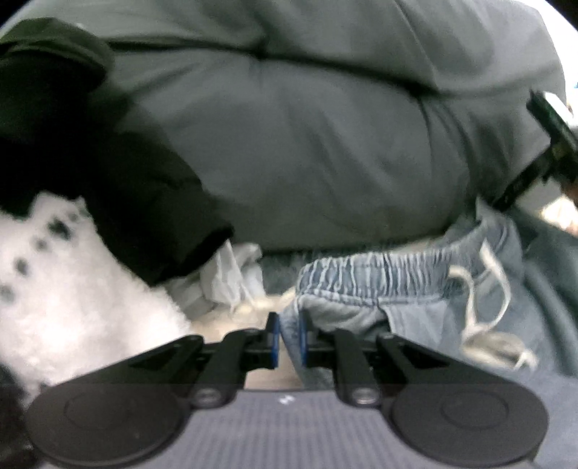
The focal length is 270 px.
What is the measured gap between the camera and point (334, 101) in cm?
20.6

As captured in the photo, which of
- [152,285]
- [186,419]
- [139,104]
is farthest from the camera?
[139,104]

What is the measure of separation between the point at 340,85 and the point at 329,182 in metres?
0.093

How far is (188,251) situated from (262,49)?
0.190m

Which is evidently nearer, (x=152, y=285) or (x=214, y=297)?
(x=152, y=285)

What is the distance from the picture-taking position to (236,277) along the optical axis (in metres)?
0.222

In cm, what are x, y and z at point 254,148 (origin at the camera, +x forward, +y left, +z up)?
(20.9, 2.8, 8.7)

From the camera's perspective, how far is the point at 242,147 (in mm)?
207

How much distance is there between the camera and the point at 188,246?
16.3cm

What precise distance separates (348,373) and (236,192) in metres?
0.187

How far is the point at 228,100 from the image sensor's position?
19.2 cm

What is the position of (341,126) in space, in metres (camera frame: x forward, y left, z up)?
(0.214, -0.047, 0.112)

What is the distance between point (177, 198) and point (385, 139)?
19.2cm

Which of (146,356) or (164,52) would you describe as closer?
(146,356)

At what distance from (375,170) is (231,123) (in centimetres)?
13.8

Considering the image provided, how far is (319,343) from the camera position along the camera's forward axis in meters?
0.091

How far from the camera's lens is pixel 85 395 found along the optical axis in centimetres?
4.9

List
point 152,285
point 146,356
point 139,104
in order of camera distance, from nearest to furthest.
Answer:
1. point 146,356
2. point 152,285
3. point 139,104

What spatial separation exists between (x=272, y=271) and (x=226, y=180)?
0.111m

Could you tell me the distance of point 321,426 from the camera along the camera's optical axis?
50 mm

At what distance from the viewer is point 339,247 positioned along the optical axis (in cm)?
29.0

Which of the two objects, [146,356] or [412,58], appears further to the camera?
[412,58]

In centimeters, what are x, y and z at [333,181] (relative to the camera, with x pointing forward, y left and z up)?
(23.5, -4.1, 6.5)
